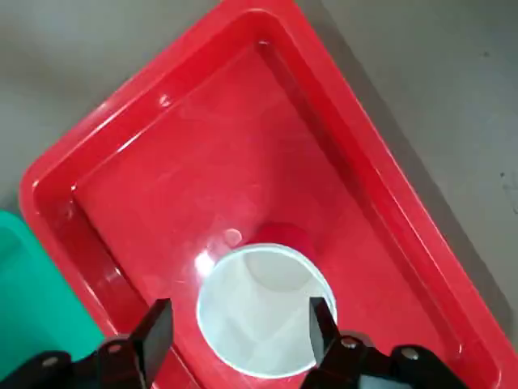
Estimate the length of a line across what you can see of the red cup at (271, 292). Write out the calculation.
Physical span ≈ 10.6 cm
Endpoints: (235, 369), (302, 229)
Apparent span = sqrt((302 - 235)^2 + (369 - 229)^2) = 155 px
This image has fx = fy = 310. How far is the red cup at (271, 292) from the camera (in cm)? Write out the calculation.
Depth = focal length * physical span / apparent span = 310 * 10.6 / 155 = 21.2 cm
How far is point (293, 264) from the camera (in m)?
0.233
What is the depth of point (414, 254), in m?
0.229
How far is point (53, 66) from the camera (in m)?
0.263
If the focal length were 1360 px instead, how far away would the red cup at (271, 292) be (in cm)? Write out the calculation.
Depth = focal length * physical span / apparent span = 1360 * 10.6 / 155 = 93.0 cm
